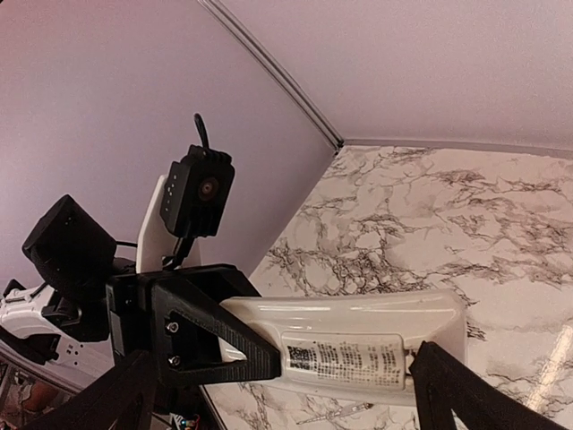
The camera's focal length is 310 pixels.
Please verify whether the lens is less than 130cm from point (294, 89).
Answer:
yes
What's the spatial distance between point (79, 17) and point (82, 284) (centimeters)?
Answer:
Somewhere around 67.5cm.
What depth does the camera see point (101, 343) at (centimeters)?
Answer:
Roughly 61.1cm.
